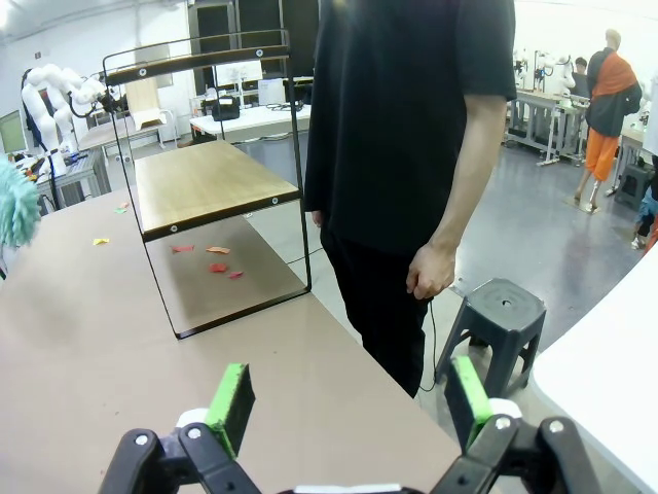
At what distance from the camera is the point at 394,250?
0.633m

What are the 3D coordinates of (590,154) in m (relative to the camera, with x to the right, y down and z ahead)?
(2.136, -0.847, 2.412)

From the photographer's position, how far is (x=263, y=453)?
0.326m

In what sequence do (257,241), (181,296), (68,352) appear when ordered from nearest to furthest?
1. (68,352)
2. (181,296)
3. (257,241)

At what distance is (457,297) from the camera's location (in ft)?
5.788

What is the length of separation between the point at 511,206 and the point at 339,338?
2.744 m

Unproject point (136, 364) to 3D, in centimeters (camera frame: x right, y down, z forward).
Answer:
(-25.5, 14.0, 42.8)

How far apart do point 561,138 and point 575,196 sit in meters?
1.364

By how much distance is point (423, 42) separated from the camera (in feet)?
1.513

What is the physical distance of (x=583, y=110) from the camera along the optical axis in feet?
10.496

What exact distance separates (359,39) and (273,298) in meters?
0.423

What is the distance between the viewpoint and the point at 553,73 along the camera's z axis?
140.59 inches

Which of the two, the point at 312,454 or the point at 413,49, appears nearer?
the point at 312,454

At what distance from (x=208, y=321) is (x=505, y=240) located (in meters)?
2.252

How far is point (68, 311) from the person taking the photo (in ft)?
1.711

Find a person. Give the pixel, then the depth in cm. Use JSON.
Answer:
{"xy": [411, 124], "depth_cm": 52.2}

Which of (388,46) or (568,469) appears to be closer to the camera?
(568,469)

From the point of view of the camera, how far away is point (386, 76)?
50.5 centimetres
